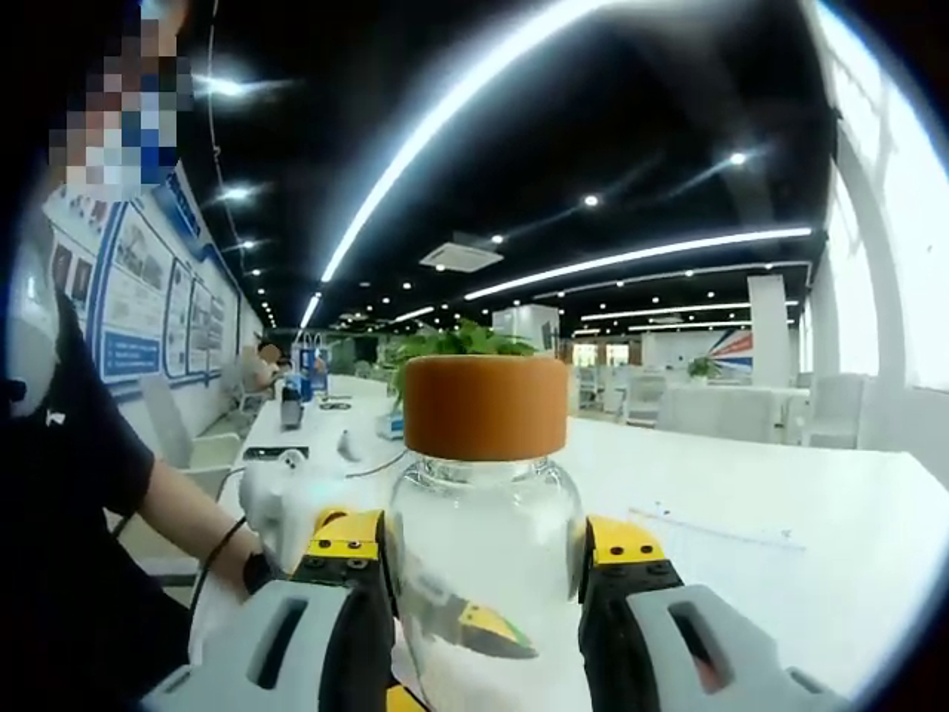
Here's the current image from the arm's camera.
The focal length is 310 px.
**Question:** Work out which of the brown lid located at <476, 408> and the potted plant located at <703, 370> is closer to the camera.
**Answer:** the brown lid

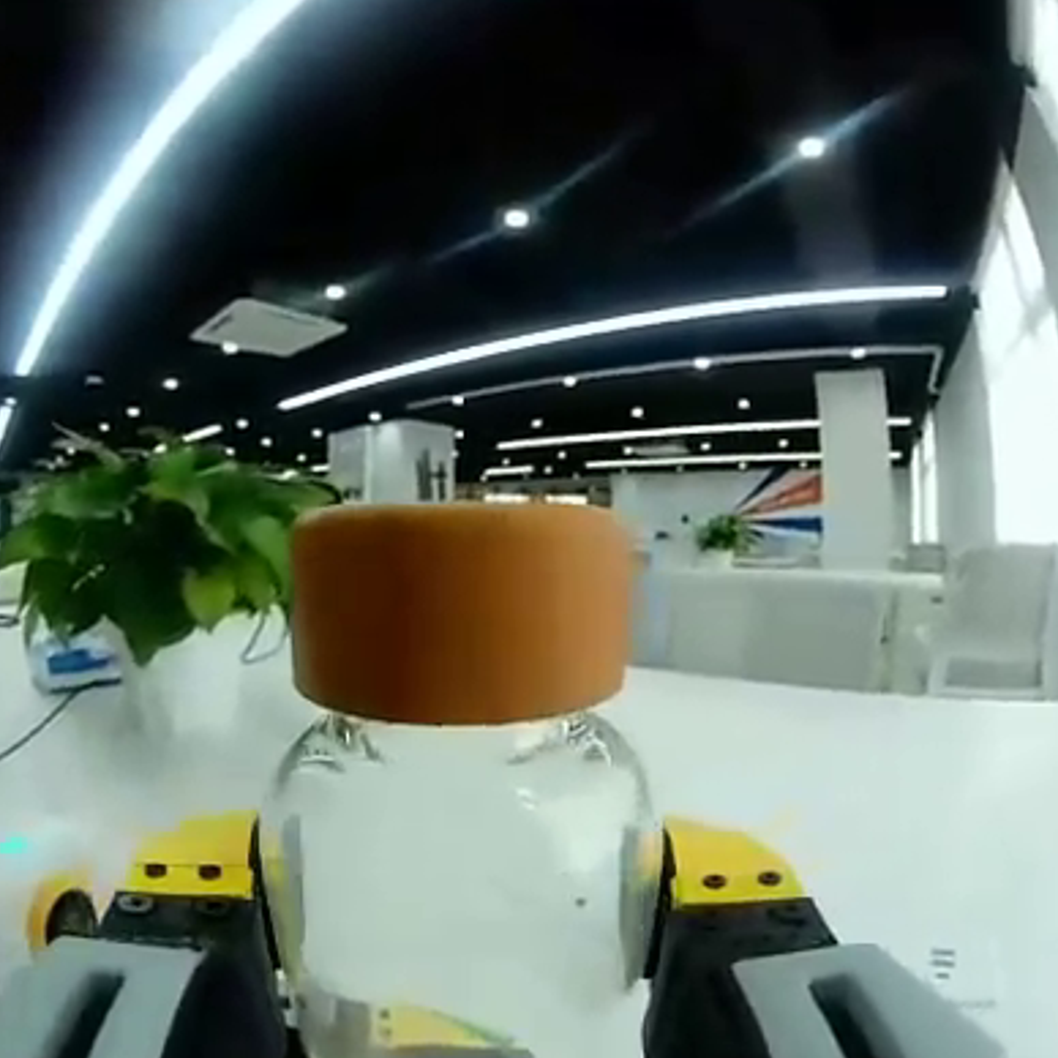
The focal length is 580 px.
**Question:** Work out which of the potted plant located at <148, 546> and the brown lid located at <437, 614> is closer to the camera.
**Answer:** the brown lid

